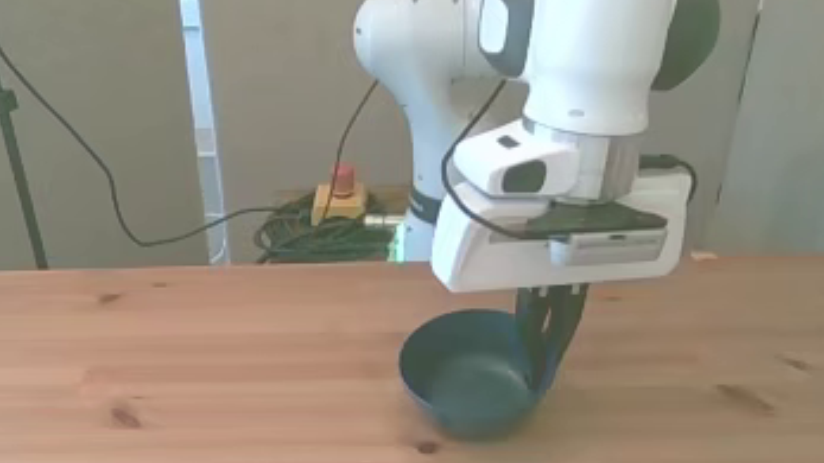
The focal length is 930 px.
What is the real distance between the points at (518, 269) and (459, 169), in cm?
8.7
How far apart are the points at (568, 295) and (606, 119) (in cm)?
15.1
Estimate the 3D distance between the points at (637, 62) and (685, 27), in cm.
11.1
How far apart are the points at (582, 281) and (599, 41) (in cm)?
19.3
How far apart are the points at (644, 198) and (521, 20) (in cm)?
16.0
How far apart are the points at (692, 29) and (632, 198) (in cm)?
13.1
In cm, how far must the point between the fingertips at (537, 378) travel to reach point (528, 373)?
1.2
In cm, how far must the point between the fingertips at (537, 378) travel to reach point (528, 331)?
5.1
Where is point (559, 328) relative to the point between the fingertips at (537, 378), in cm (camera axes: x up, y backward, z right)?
4.1, 3.3, 0.9
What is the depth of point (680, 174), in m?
0.70
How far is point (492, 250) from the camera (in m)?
0.68
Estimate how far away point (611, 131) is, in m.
0.62
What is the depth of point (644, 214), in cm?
69.9
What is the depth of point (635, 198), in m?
0.69
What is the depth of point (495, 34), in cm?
67.8
